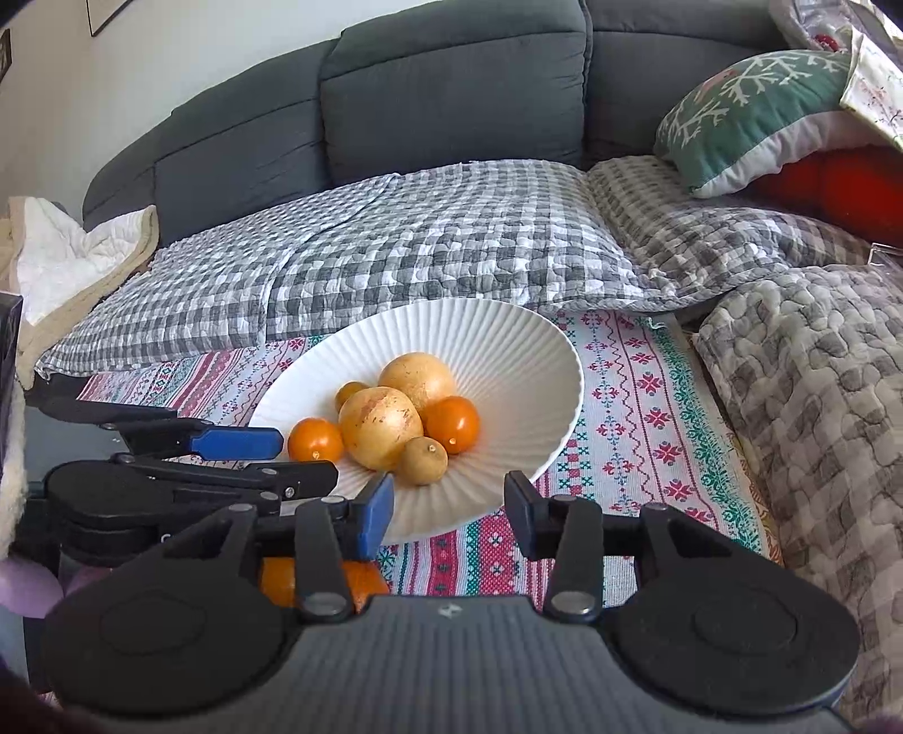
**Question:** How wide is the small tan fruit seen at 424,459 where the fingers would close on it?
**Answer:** 2.5 centimetres

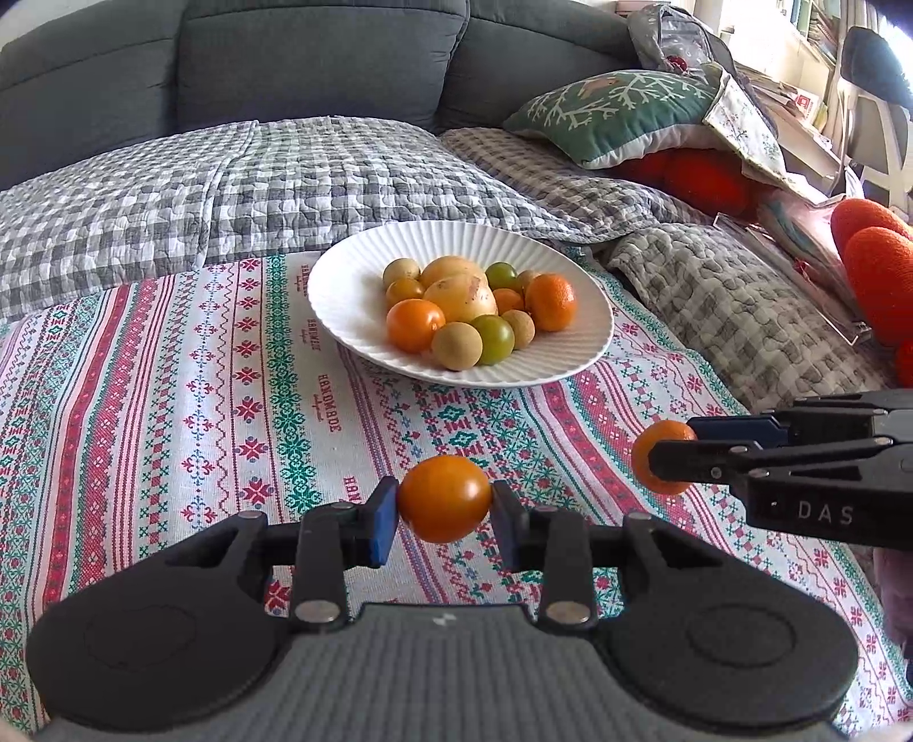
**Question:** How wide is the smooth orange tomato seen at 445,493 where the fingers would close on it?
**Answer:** 3.2 centimetres

